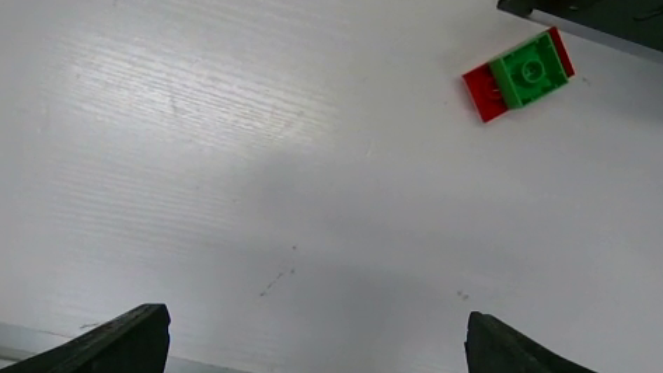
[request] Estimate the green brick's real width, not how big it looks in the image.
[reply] My estimate is 1.4 inches.
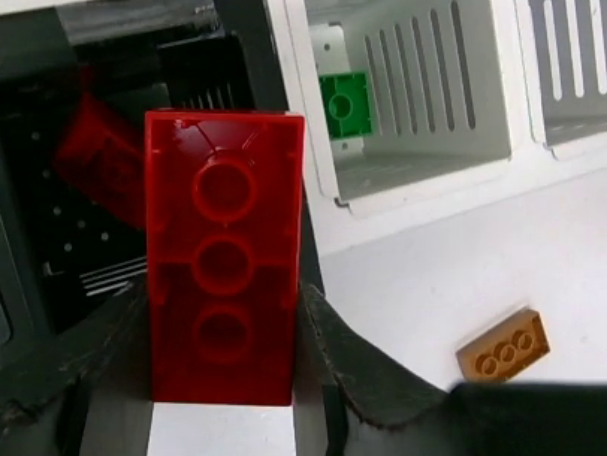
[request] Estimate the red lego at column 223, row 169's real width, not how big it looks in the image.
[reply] My estimate is 1.2 inches.
